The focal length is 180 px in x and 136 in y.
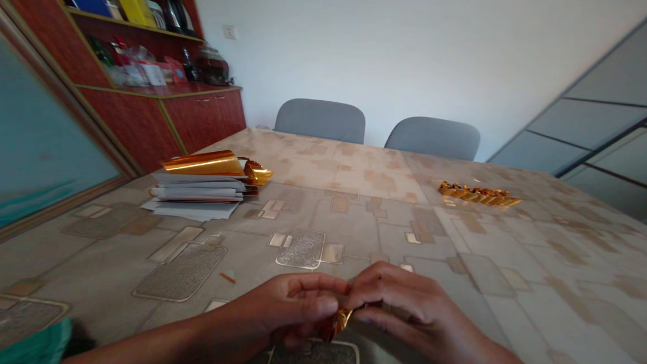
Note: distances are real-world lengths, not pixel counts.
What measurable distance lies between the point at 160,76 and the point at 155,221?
4.671 feet

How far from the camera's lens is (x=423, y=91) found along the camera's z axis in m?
1.321

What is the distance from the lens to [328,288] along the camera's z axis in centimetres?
21.3

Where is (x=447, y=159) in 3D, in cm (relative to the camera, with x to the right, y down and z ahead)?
(52.3, -12.7, 70.6)

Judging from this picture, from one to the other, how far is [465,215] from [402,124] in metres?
0.521

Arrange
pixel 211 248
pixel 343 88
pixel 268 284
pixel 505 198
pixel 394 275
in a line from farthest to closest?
pixel 343 88 > pixel 505 198 > pixel 211 248 > pixel 268 284 > pixel 394 275

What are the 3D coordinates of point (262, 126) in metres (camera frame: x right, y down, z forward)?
(-0.580, -0.711, 1.685)

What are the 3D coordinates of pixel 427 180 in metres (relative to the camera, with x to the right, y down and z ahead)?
(0.320, -0.007, 0.524)

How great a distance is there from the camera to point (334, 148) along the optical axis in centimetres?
65.1

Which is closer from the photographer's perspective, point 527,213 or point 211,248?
point 211,248

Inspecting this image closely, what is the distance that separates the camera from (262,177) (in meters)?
0.406

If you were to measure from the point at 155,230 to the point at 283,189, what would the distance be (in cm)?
21.9

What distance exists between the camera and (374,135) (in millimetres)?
1493

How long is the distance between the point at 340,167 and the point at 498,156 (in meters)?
1.769

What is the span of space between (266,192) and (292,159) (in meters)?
0.185

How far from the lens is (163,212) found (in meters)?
0.326

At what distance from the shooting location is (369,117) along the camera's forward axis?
55.62 inches

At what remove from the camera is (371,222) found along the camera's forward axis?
354mm

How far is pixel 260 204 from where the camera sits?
0.370 meters

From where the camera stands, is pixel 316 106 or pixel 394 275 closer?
pixel 394 275

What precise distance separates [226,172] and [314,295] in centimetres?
30.2

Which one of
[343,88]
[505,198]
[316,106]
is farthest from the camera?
[343,88]

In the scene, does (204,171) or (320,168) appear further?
(320,168)
